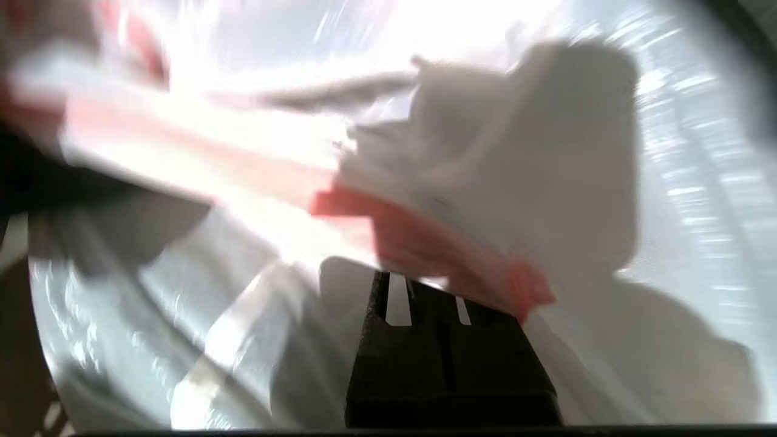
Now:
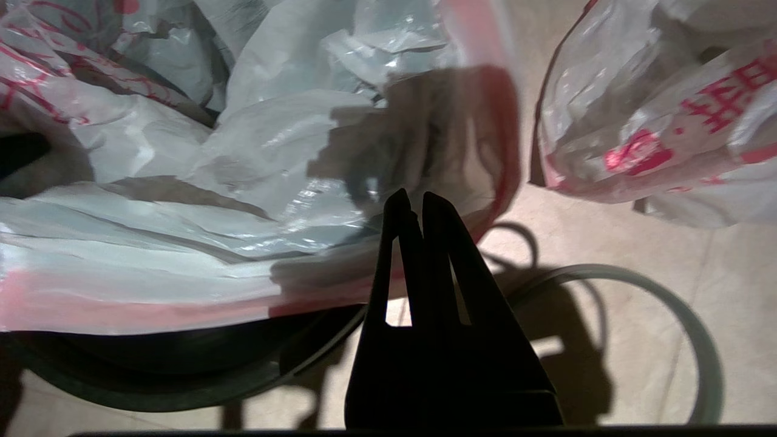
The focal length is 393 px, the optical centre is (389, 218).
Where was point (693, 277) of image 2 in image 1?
out of view
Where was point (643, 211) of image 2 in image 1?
out of view
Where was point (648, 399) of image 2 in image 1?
out of view
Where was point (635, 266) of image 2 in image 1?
out of view
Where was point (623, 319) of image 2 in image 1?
out of view
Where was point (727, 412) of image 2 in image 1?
out of view
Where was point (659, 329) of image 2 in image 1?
out of view
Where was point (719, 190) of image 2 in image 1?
out of view
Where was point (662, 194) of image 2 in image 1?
out of view
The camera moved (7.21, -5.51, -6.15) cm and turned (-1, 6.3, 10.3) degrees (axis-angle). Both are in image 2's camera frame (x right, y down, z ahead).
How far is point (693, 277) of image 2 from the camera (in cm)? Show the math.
Match in image 1: out of view, so can't triangulate
Depth by eye ≈ 41.7 cm
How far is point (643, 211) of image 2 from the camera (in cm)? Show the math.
Match in image 1: out of view, so can't triangulate
Depth by eye ≈ 41.9 cm
